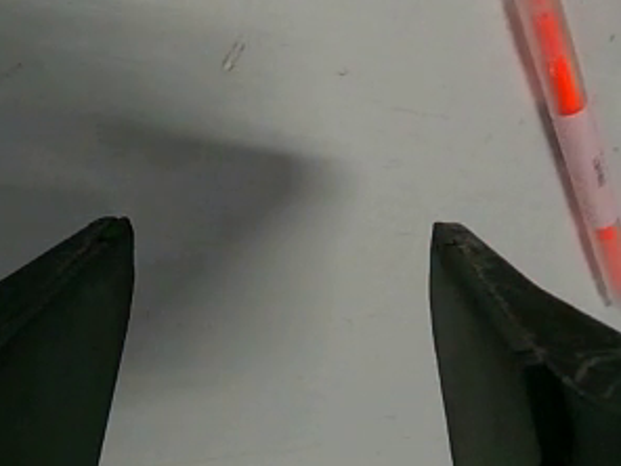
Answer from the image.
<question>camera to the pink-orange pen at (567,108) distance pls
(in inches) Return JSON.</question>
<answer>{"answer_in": 8.0}</answer>
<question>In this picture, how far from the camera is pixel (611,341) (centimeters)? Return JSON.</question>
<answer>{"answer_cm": 9.2}</answer>
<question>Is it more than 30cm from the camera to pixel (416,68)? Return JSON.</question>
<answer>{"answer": false}</answer>
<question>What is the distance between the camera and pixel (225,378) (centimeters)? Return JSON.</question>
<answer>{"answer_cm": 20.3}</answer>
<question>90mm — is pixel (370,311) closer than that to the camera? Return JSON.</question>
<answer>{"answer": false}</answer>
